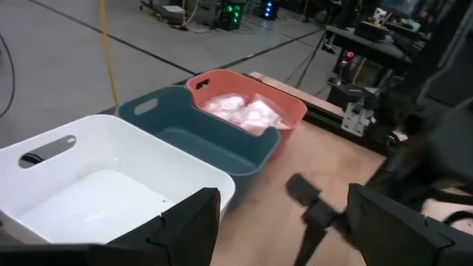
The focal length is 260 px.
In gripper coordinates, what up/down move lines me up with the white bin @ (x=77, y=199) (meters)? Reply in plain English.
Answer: For the arm to point straight at the white bin @ (x=77, y=199), its up/down shift in the gripper frame is 0.104 meters down.
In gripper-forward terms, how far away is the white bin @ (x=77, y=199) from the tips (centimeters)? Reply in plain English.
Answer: In the gripper's forward direction, the gap from the tips to the white bin @ (x=77, y=199) measures 16.2 centimeters.
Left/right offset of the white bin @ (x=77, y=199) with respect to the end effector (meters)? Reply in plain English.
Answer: Compared with the fingertips, the white bin @ (x=77, y=199) sits off to the side by 0.221 meters left.
